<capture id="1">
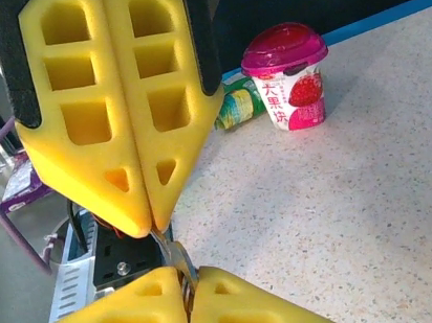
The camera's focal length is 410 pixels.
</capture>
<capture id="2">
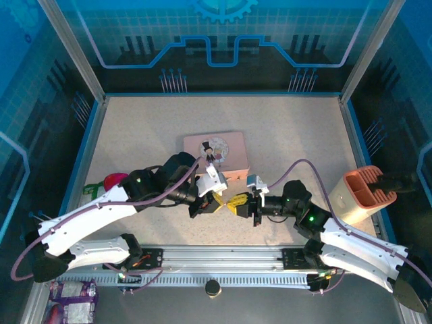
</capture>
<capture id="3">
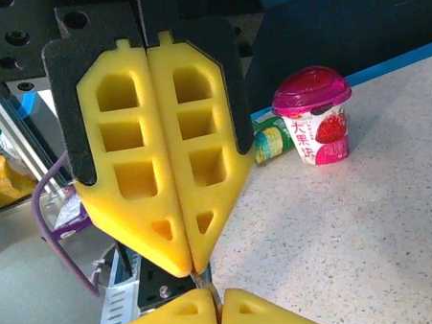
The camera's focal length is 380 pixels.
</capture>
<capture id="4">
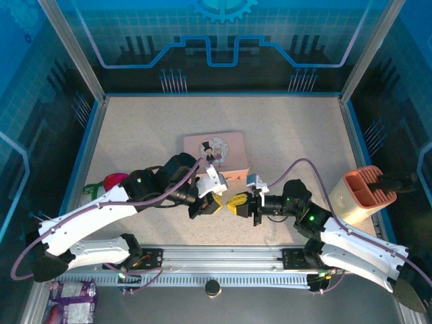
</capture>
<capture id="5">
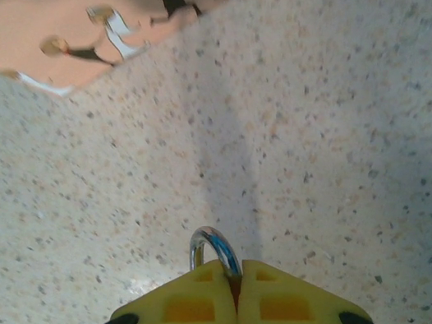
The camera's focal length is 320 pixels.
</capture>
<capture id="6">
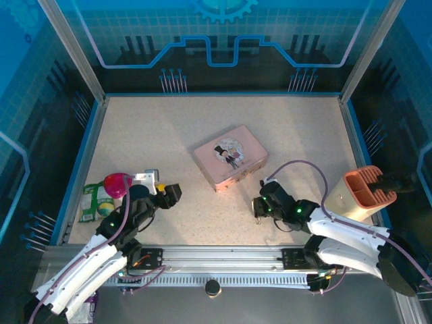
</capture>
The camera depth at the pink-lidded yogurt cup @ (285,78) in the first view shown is 18 in.
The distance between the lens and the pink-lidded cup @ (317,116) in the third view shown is 18 in.
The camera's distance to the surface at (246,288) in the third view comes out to 15 in.
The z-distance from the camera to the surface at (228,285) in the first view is 3 in.
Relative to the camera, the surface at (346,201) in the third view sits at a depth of 17 in.
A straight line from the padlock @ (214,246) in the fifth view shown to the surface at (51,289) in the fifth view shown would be 5 in long.
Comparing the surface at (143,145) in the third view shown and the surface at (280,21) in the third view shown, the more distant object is the surface at (280,21) in the third view shown.
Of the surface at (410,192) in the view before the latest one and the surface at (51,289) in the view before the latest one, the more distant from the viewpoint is the surface at (51,289) in the view before the latest one.
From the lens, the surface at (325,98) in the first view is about 22 in away.
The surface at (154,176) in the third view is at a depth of 4 in.
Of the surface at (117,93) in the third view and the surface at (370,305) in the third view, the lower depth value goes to the surface at (117,93) in the third view.
